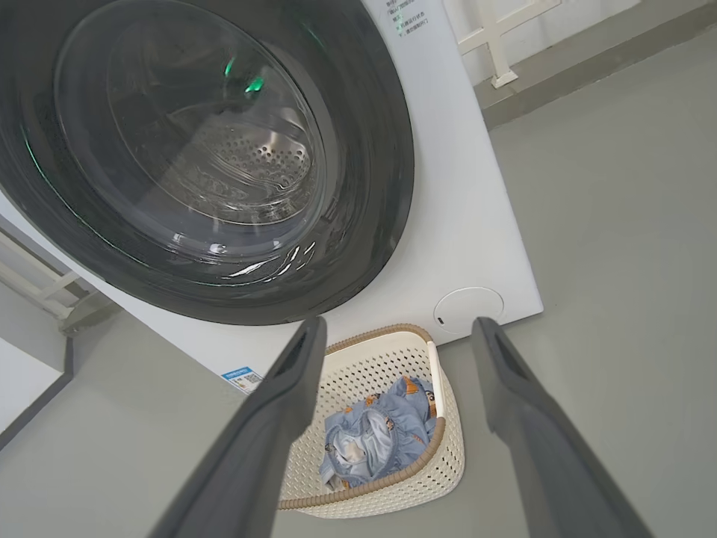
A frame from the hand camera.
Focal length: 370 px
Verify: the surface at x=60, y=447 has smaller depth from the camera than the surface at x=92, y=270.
no
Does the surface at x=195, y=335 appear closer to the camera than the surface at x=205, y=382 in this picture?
yes
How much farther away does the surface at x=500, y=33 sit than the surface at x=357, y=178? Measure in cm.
59.4 cm
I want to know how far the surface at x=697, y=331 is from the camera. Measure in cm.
41.6 cm
